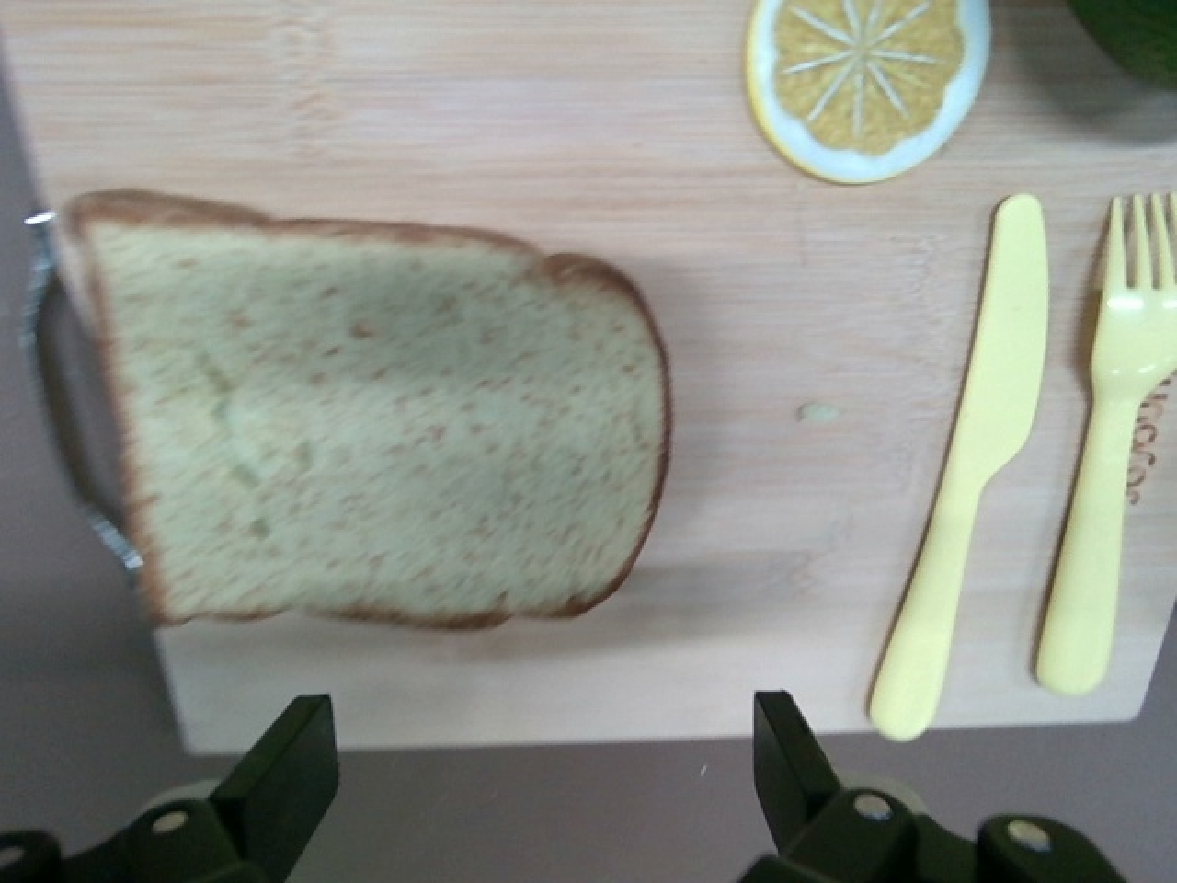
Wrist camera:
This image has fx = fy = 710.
### Width across the bare brown bread slice at pixel (x=387, y=422), please.
About 15.3 centimetres.

### what is distance between the lemon slice at pixel (x=859, y=83) and the bare brown bread slice at pixel (x=387, y=422)
About 15.0 centimetres.

### Distance of the bare brown bread slice at pixel (x=387, y=422) from the lens?
About 20.0 centimetres.

### Depth estimate for the lemon slice at pixel (x=859, y=83), please.
About 17.2 centimetres.

